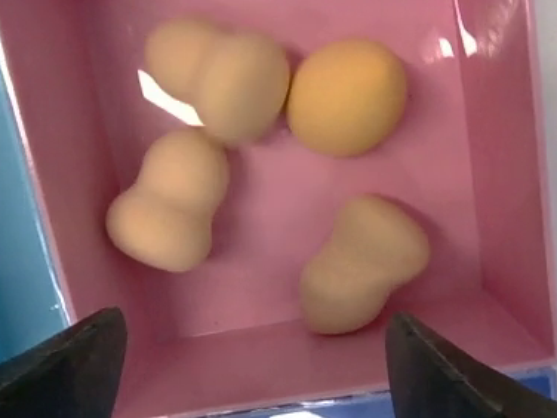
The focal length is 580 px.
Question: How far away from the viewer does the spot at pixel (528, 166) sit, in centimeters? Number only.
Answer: 17.7

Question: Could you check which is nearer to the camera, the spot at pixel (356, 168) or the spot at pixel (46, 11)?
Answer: spot at pixel (46, 11)

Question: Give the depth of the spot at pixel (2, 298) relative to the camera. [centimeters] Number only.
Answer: 25.0

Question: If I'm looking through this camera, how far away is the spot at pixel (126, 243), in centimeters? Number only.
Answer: 21.0

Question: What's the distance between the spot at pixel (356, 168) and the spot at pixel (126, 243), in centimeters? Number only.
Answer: 9.4

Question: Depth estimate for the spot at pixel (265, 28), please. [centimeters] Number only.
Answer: 22.9

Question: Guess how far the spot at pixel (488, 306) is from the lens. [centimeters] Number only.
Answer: 22.2

